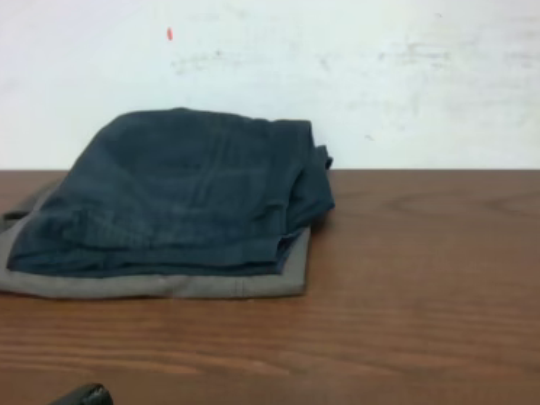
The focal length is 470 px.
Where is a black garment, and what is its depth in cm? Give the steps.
Position in the image: (187, 196)
Opposite edges: (55, 193), (330, 191)
Size in pixels = √((330 − 55)² + (193 − 191)²) = 275 px
Physical size ≈ 24.5 cm
Distance = focal length × physical size ÷ size in pixels = 470 × 24.5 ÷ 275 = 41.9 cm
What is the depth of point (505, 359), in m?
0.331
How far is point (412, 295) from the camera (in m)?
0.393
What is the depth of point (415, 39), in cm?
53.1
